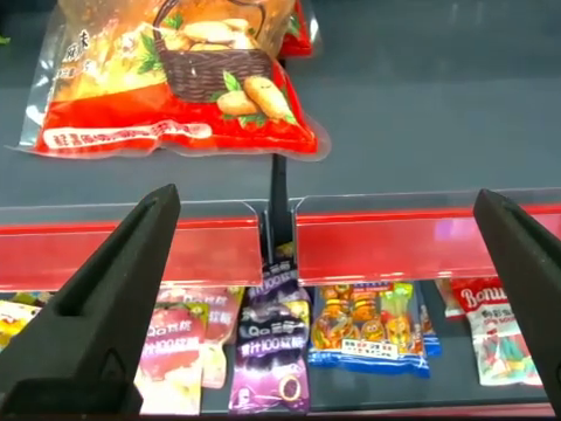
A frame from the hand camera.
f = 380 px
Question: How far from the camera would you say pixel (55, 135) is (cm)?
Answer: About 24.4 centimetres.

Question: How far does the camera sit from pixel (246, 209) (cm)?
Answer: Roughly 19.9 centimetres.

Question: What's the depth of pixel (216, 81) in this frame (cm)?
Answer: Looks like 21.5 centimetres.

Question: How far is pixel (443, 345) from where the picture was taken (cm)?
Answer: That's 53.0 centimetres.

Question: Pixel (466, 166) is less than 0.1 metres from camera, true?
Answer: No.

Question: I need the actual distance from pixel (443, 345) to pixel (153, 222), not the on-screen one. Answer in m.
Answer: About 0.536 metres apart.

